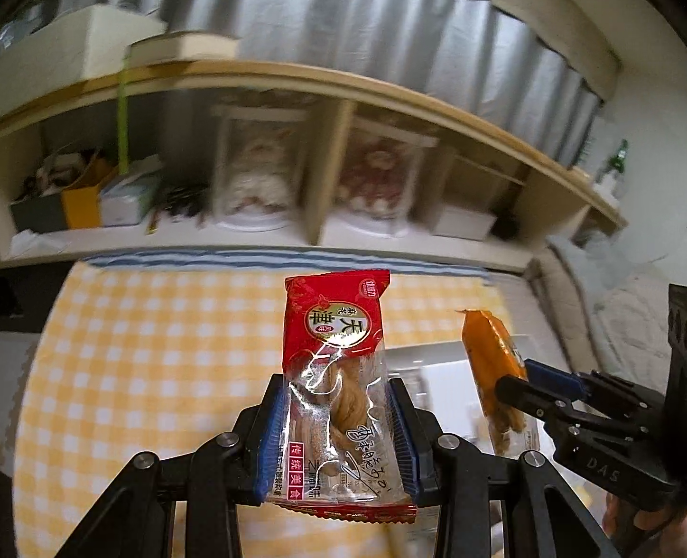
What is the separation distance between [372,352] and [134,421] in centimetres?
27.7

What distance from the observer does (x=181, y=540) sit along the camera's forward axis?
163 mm

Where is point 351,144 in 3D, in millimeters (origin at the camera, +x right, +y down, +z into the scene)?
(16, -255, 533)

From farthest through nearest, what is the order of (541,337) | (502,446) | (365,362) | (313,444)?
(541,337) > (502,446) > (365,362) > (313,444)

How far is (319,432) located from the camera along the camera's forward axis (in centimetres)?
10.1

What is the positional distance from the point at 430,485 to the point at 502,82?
3.081 feet

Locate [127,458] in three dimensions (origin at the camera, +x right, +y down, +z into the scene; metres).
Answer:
(-0.214, 0.171, 0.201)

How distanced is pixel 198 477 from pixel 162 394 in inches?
10.66

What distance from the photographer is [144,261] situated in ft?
1.26

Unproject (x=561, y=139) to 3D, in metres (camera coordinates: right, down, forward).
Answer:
(0.764, -0.513, 0.774)

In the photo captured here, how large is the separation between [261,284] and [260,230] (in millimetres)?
134

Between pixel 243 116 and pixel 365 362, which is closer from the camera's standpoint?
pixel 365 362

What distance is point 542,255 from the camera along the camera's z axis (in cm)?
63.0

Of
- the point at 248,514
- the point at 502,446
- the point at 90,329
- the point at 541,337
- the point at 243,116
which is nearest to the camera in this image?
the point at 502,446

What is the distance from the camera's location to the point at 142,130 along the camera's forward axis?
1.648 ft

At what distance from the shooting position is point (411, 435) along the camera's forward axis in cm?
8.2

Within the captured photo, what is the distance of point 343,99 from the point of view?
0.36 metres

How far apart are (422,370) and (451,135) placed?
0.50m

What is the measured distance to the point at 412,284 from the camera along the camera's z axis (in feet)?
1.62

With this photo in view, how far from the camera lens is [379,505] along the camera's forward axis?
8.2 centimetres

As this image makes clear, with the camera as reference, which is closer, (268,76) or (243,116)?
(268,76)

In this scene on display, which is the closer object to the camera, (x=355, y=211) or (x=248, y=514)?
(x=248, y=514)

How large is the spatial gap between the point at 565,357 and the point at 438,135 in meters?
0.54
